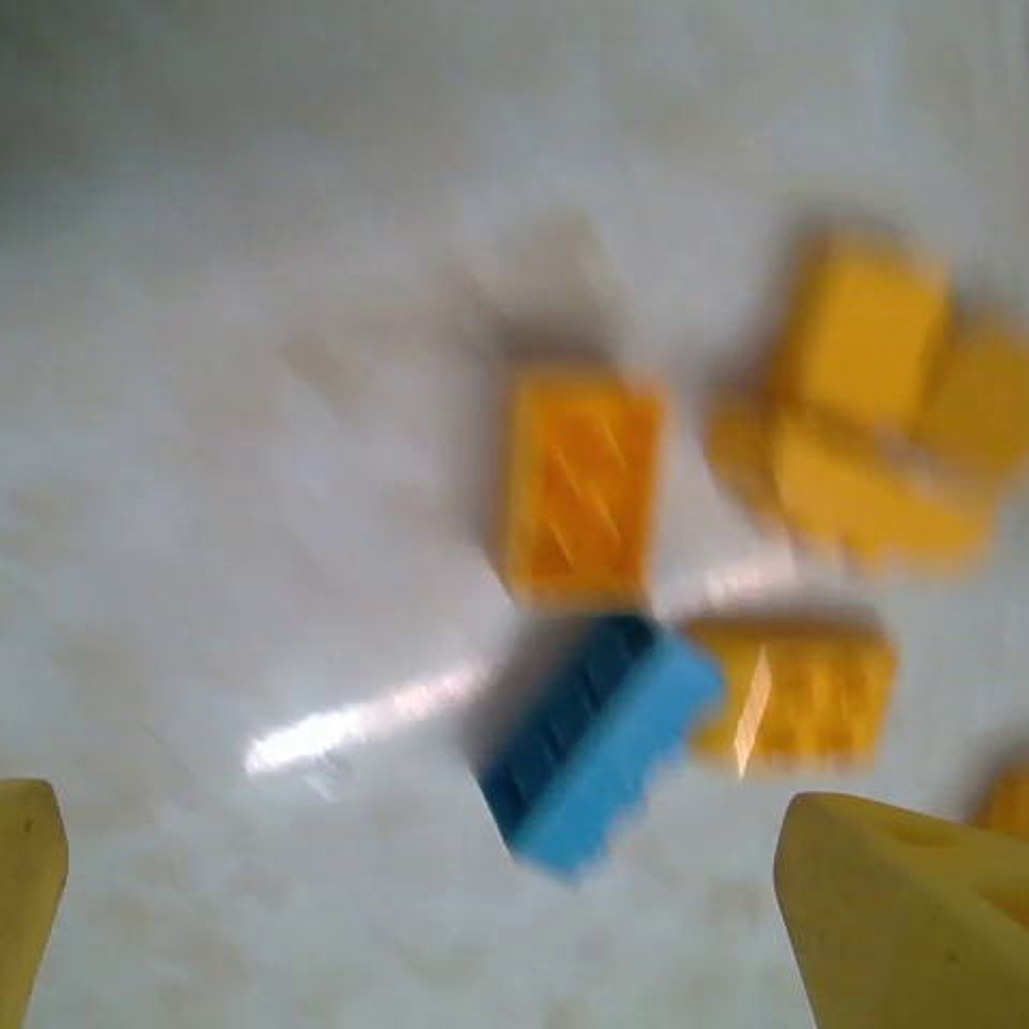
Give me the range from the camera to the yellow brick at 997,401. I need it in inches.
7.7 inches
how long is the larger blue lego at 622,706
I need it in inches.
2.5 inches
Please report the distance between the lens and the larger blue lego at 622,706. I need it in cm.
19.1 centimetres
